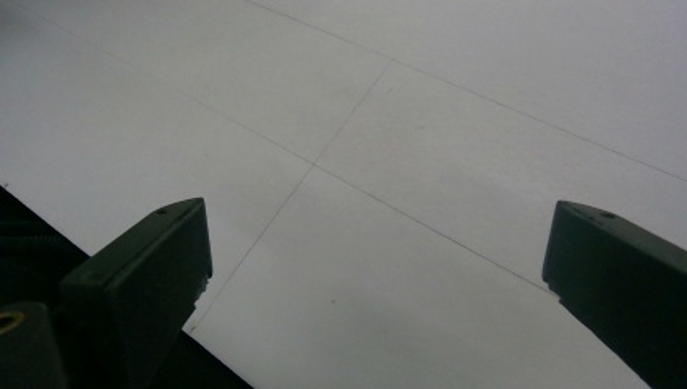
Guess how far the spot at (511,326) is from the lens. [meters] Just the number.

0.163

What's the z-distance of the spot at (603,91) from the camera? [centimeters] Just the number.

21.2

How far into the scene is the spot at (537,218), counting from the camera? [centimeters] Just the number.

18.3

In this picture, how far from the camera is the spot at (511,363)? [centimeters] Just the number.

15.7

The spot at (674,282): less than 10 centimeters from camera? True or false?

true

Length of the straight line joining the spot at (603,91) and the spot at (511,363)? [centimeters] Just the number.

17.1

